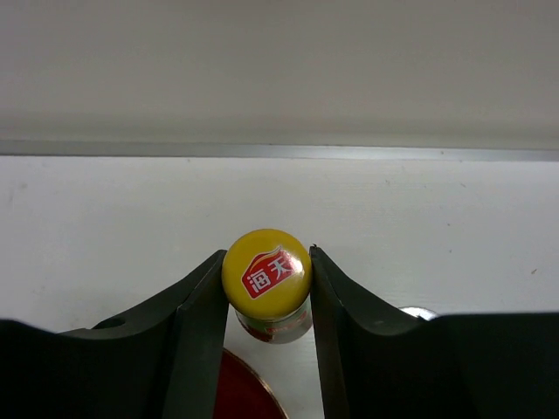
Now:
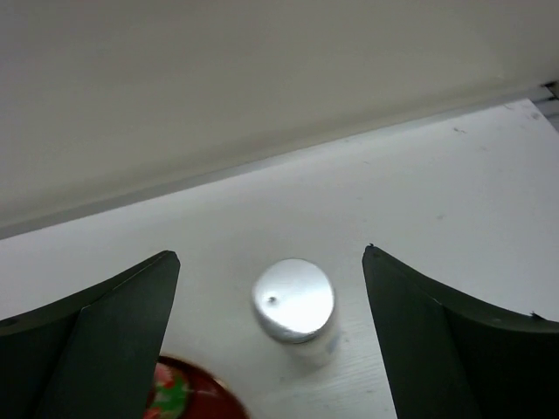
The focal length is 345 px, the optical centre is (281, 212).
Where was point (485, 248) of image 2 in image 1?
out of view
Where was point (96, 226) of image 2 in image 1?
[149, 174]
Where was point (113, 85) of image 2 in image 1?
[225, 28]
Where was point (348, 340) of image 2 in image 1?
hidden
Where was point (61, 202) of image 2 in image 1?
[114, 135]
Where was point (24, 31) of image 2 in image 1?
out of view
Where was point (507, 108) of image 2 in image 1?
out of view
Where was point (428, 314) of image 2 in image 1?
on the gripper
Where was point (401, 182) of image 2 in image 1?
[495, 219]
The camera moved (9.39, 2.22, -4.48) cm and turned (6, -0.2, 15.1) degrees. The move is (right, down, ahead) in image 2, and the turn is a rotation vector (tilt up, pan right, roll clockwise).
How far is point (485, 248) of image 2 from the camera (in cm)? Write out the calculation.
In image 1: out of view, so can't triangulate
Estimated depth: about 37.6 cm
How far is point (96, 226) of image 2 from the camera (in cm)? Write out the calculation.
In image 1: (149, 174)
Lens distortion: small
Corrected for the turn = (149, 174) rotated by (-6, 0.2, -15.1) degrees = (150, 245)
Shift in x = 150 - 96 = 54 px
Pixels from centre = 150 - 281 = -131 px
Depth = (focal length * move right - pixels from centre * move ahead) / shift = (345 * 9.39 - (-131) * (-4.48)) / 54 = (3239.55 - 586.88) / 54 = 2652.67 / 54 = 49.1 cm
